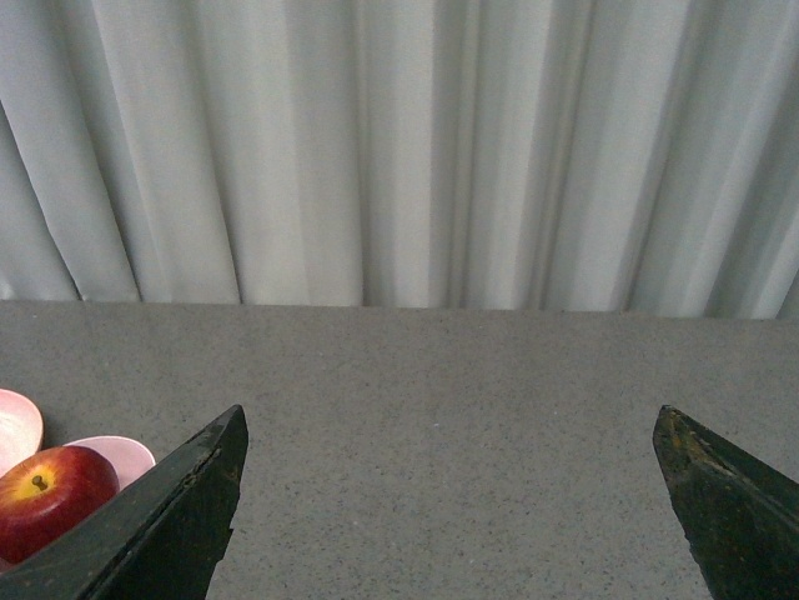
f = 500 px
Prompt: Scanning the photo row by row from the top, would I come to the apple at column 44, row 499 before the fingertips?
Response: No.

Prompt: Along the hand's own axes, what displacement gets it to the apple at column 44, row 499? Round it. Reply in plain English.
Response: 24 cm left, 20 cm down and 14 cm forward in the hand's frame.

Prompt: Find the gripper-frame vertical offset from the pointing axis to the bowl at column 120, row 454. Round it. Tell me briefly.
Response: Move the gripper 25 cm down.

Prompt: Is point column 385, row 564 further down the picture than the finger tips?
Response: Yes.

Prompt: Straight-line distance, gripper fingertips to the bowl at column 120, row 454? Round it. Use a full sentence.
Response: The fingertips are 41 cm from the bowl at column 120, row 454.

